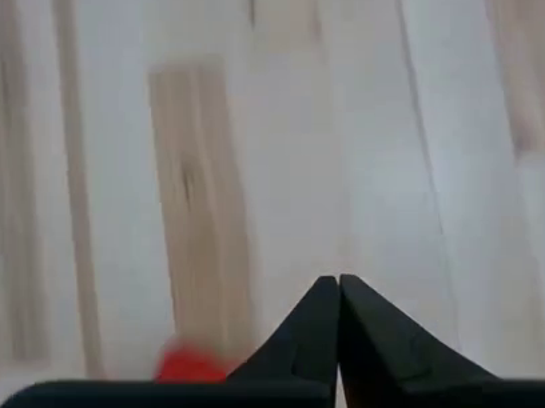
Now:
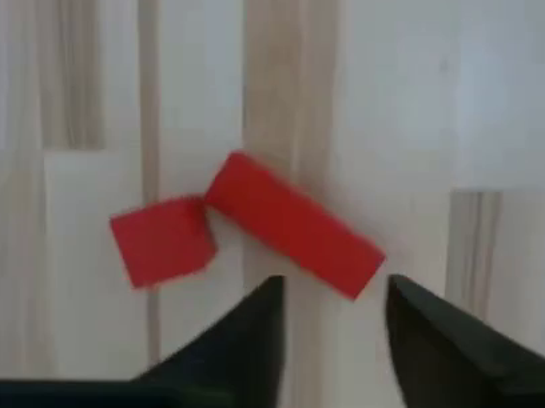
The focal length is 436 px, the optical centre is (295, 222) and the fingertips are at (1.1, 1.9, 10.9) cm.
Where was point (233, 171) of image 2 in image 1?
[173, 366]
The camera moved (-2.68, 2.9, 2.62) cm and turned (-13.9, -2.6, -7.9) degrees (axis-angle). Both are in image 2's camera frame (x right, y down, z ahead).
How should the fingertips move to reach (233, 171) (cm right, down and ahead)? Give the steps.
Same point in image 1: (173, 366)
Lens distortion: small
Corrected for the turn = (173, 366) rotated by (13.9, 2.6, 7.9) degrees = (188, 239)
Shift in y = 239 - 171 = 68 px
Pixels from centre = 239 - 222 = 17 px
Depth = (focal length * move down - pixels from centre * move ahead) / shift = (436 * 2.9 - 17 * 2.62) / 68 = (1264.4 - 44.54) / 68 = 1219.86 / 68 = 17.9 cm
Right of the camera = (x - centre x) * depth / focal length = (233 - 295) * 17.9 / 436 = -2.5 cm
Down from the camera = (y - centre y) * depth / focal length = (171 - 222) * 17.9 / 436 = -2.1 cm
Offset = (right, down, depth) - fingertips = (-2.5, -2.1, 17.9) - (1.1, 1.9, 10.9) = (-3.6, -4.0, 7.0) cm
Would closing now pinch that exact spot? no
